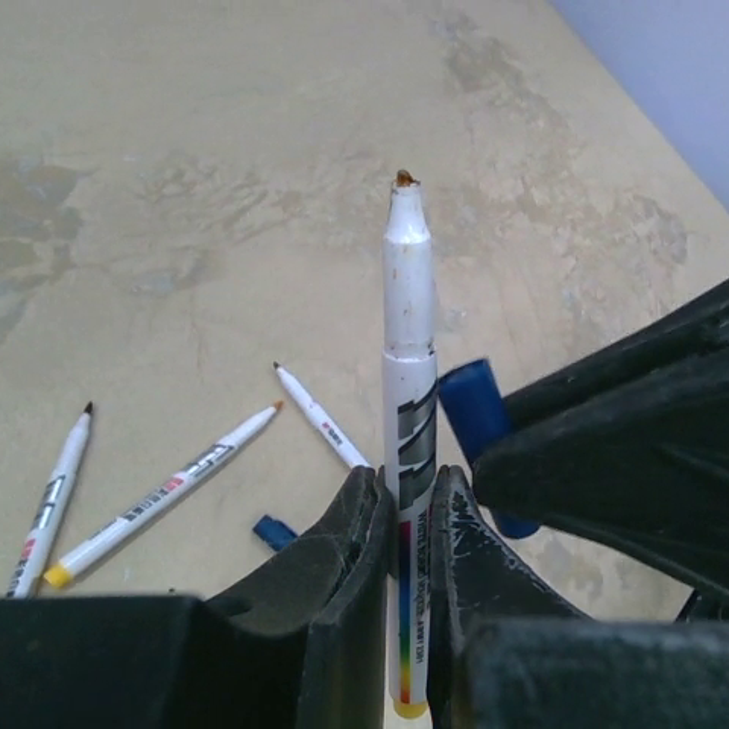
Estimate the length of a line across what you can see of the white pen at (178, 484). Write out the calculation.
Physical span ≈ 13.4 cm
Endpoints: (49, 583), (281, 407)
Span in pixels = √((281 - 49)² + (583 - 407)²) = 291 px
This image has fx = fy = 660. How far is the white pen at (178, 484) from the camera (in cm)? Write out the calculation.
Depth = focal length × physical span / span in pixels = 660 × 13.4 / 291 = 30.4 cm
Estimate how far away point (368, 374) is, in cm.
39.2
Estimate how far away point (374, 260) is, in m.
0.43
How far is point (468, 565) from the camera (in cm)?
8.7
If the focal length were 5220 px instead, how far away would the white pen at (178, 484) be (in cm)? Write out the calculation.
Depth = focal length × physical span / span in pixels = 5220 × 13.4 / 291 = 240.4 cm
